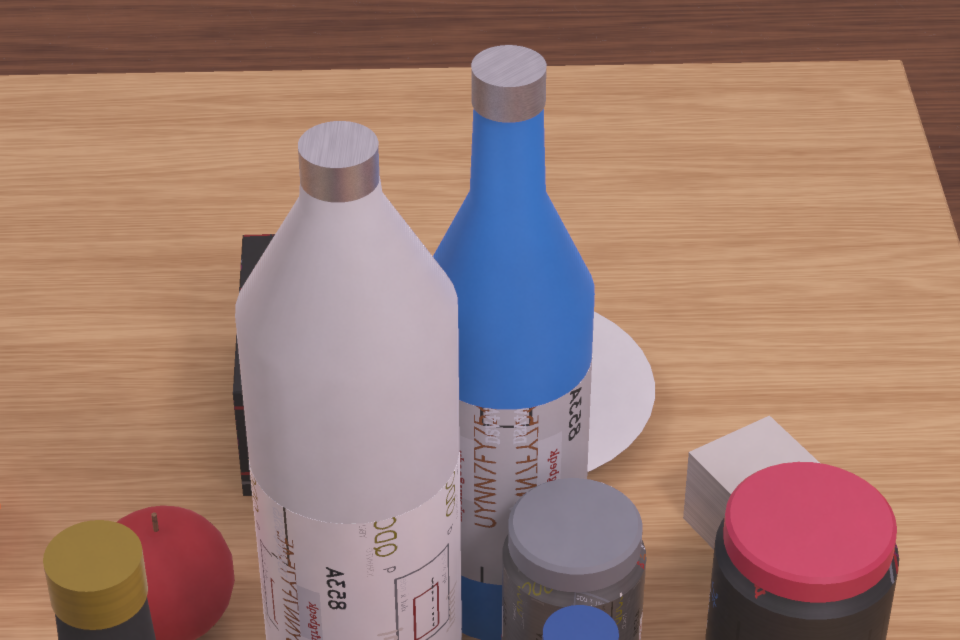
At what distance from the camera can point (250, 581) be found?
1061mm

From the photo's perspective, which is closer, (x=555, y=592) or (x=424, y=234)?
(x=555, y=592)

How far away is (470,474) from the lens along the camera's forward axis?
0.963 m

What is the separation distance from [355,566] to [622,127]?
53.1 centimetres

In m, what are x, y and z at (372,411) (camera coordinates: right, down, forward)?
(-0.041, 0.035, 0.837)

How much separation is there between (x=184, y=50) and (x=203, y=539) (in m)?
1.695

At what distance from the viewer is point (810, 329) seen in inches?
47.43

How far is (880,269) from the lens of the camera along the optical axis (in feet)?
4.085

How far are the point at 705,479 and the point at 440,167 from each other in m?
0.340

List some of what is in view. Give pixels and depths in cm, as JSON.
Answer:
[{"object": "jar", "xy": [803, 558], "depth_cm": 89.7}]

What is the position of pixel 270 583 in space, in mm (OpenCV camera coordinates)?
(-89, 112, 927)

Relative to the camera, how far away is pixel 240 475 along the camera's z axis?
111.7cm

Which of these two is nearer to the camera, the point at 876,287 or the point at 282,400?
the point at 282,400

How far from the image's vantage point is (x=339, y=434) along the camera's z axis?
843mm

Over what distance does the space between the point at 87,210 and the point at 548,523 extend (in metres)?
0.468

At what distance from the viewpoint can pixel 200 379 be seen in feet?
3.851

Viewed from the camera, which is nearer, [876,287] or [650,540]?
[650,540]

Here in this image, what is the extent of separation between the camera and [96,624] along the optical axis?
65.9 cm
